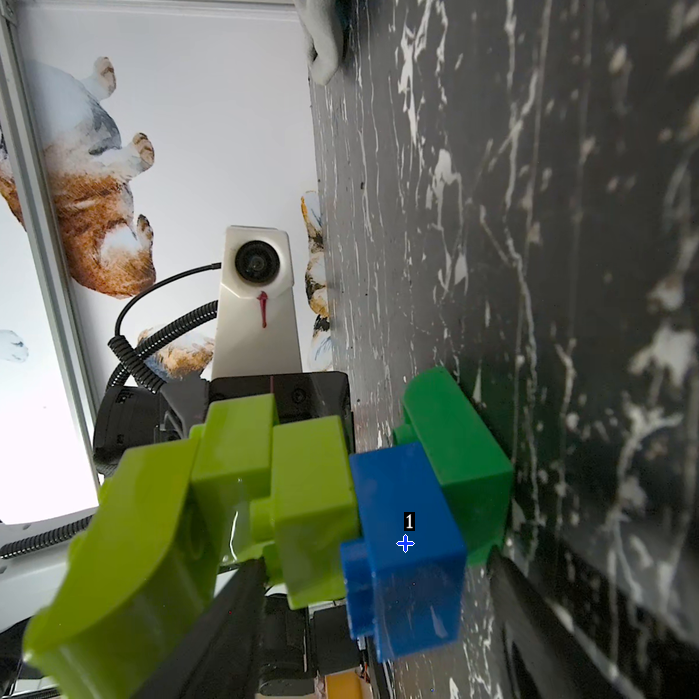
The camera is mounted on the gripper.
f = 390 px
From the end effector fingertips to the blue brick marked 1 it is 21 mm.
